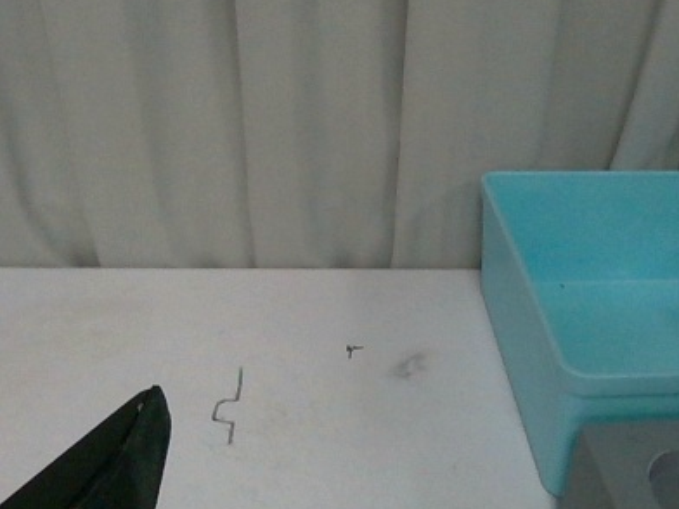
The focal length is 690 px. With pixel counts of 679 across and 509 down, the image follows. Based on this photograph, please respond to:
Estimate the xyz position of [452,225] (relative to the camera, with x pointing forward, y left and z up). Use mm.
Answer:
(571, -95, 24)

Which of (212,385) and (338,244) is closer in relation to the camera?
(212,385)

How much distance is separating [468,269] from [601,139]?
0.15m

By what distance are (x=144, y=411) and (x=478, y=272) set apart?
52.4 cm

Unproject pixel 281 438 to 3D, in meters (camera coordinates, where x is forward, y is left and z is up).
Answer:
(0.439, 0.036, -0.116)

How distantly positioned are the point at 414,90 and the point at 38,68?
271 mm

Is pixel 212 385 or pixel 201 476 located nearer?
pixel 201 476

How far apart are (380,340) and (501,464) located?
0.14 meters

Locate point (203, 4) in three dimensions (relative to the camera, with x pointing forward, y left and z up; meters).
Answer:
(0.472, 0.092, 0.170)

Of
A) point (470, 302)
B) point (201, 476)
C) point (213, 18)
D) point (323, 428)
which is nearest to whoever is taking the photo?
point (201, 476)

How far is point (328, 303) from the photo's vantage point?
1.842 feet

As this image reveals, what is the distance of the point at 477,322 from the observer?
1.757ft

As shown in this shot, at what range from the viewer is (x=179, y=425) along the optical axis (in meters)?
0.45

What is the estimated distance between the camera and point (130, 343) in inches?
20.64

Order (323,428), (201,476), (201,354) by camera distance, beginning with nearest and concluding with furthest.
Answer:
1. (201,476)
2. (323,428)
3. (201,354)

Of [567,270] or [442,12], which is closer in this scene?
[442,12]

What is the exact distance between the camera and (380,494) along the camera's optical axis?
1.316 feet

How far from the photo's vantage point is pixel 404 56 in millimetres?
482

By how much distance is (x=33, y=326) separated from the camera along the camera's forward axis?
1.782 feet

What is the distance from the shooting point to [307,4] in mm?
462

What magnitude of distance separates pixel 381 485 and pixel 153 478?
33.1cm

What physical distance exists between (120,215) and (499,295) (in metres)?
0.31

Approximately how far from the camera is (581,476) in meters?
0.34
